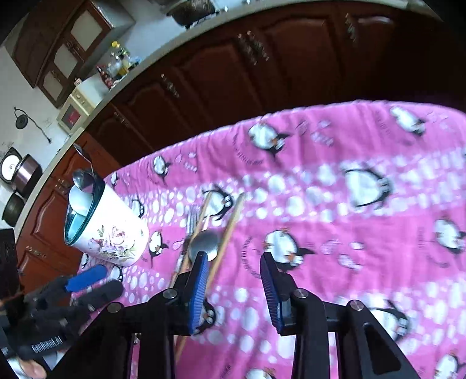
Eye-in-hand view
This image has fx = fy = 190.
the spoon bowl near column 204, row 242 z-depth	221mm
the surface at column 134, row 144 camera depth	1111mm
the holder near column 111, row 234 camera distance	223mm
